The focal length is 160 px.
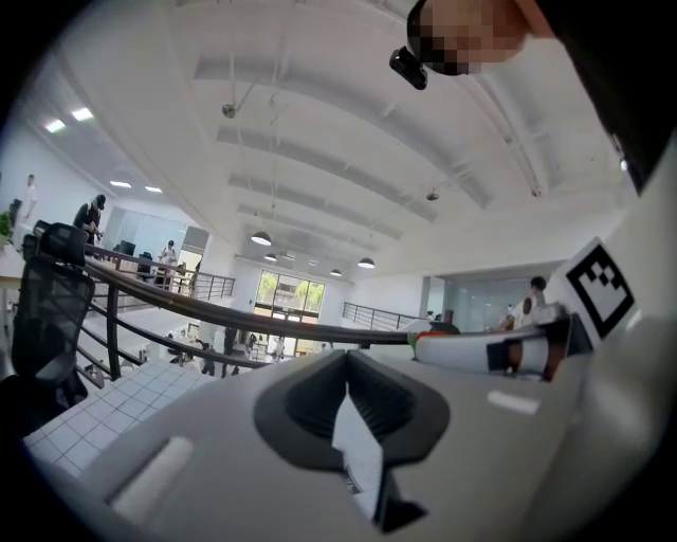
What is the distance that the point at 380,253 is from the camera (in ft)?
19.757

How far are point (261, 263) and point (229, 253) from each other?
1319mm

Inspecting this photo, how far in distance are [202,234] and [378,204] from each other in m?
5.287

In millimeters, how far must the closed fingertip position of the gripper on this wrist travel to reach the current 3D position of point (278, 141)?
3634

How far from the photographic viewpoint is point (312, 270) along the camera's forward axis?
6423mm

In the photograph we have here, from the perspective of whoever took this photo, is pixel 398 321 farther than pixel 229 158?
Yes

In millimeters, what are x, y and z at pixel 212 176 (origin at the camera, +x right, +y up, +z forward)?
(-3023, 2194, 2770)

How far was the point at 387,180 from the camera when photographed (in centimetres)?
312.1

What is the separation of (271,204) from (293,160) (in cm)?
213.8

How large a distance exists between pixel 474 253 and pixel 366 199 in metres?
3.015

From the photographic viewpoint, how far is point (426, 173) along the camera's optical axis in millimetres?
2607

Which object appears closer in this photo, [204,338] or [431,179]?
[431,179]

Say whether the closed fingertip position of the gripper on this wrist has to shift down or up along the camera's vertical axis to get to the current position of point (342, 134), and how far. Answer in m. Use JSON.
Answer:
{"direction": "up", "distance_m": 2.343}

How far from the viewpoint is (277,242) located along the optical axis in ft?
19.722

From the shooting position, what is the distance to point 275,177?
11.494ft

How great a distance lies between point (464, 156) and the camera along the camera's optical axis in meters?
1.904

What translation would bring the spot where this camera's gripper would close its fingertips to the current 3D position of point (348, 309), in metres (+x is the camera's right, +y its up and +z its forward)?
(0.254, -1.544, 6.236)

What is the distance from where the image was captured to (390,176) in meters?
2.982

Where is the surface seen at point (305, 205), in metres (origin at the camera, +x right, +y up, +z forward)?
(-1.031, 1.806, 4.209)

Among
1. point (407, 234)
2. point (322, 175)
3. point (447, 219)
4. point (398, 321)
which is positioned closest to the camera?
point (322, 175)

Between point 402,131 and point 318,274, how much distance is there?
18.022 feet

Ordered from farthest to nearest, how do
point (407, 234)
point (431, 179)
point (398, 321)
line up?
1. point (407, 234)
2. point (398, 321)
3. point (431, 179)

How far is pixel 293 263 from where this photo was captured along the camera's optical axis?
6208 mm

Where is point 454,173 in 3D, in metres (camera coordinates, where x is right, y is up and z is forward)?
(2.019, 1.755, 2.253)

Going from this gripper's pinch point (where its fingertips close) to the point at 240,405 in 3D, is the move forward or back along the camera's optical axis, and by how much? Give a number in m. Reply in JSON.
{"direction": "back", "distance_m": 0.067}

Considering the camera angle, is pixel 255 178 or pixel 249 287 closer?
pixel 255 178

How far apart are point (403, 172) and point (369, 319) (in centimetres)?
464.0
